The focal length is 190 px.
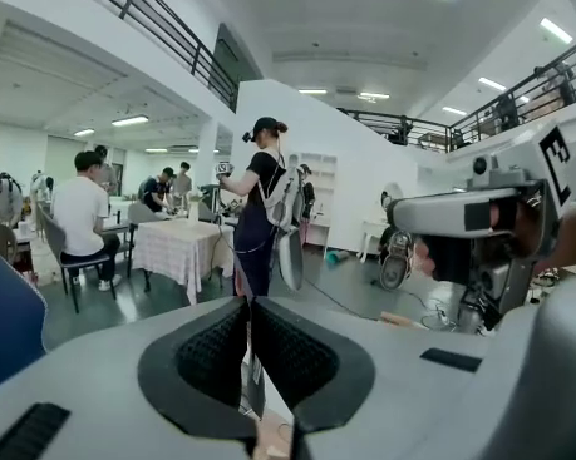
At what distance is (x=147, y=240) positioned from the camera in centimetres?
139.3

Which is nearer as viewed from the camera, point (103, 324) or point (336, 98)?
point (103, 324)

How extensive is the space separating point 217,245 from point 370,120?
6311 millimetres

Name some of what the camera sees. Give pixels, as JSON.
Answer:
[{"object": "tea bag", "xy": [252, 372]}]

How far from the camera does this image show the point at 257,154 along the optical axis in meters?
1.21

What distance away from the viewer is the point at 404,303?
2.16 meters

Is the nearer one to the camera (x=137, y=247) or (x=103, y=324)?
(x=103, y=324)

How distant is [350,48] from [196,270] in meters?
7.55

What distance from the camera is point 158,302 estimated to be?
4.891 ft

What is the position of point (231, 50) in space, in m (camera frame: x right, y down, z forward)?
(-1.691, -6.194, 4.638)

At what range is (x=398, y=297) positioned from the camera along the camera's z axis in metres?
2.32

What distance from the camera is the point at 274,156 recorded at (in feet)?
4.11

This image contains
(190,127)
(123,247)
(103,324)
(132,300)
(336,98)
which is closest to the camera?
(103,324)

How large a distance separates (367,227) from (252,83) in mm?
4234

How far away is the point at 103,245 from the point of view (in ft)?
3.59

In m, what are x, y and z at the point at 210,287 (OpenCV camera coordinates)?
(-0.850, 0.670, 1.987)

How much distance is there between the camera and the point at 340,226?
385.7 centimetres

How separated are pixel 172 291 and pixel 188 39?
13.752 ft
